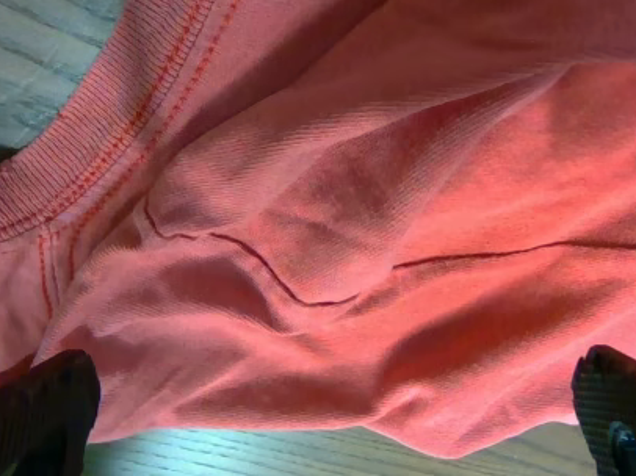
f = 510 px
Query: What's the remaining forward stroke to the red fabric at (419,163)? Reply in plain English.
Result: To be level with the red fabric at (419,163), the gripper must still advance 4.8 cm.
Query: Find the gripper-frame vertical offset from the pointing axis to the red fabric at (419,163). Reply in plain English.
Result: The up/down offset of the red fabric at (419,163) from the tool axis, in the tool frame, is 2.3 cm up.
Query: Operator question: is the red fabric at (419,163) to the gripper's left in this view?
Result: No
